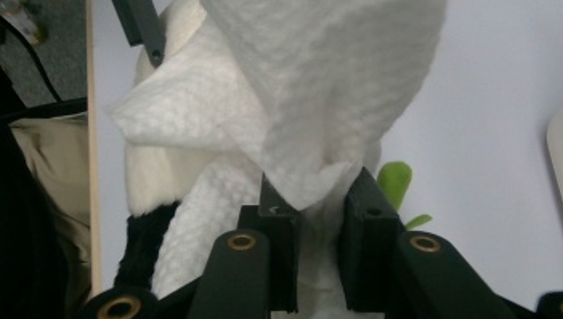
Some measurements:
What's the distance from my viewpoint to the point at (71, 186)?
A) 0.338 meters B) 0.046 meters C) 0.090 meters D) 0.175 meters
A
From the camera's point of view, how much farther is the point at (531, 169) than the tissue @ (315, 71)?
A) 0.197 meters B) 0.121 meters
A
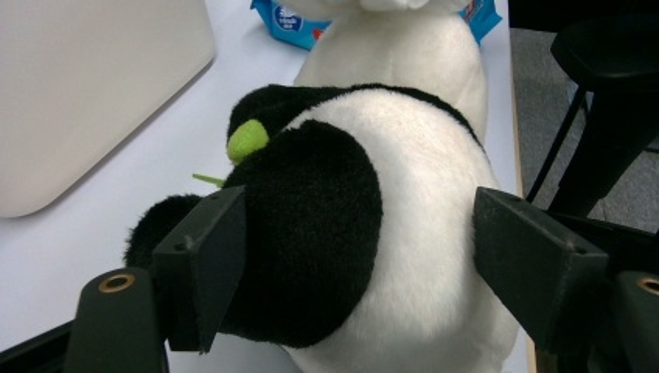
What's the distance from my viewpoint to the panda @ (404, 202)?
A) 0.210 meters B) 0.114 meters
B
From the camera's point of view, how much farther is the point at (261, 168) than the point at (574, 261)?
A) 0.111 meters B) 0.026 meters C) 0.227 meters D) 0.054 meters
D
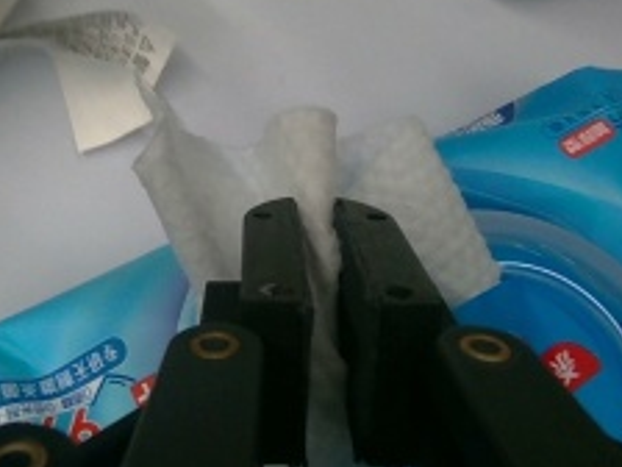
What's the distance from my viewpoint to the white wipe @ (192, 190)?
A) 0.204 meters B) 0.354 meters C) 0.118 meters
C
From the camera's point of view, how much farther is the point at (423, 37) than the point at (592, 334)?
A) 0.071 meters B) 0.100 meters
B
